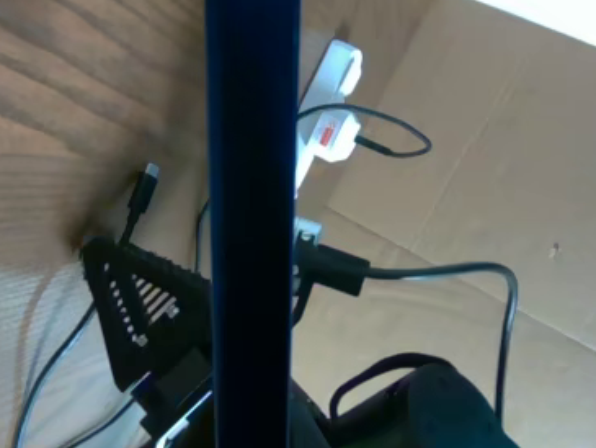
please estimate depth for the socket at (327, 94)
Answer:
51.3 cm
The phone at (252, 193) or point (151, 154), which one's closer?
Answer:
the phone at (252, 193)
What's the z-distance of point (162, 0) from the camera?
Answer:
24.7 cm
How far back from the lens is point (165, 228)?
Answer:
38.1 cm
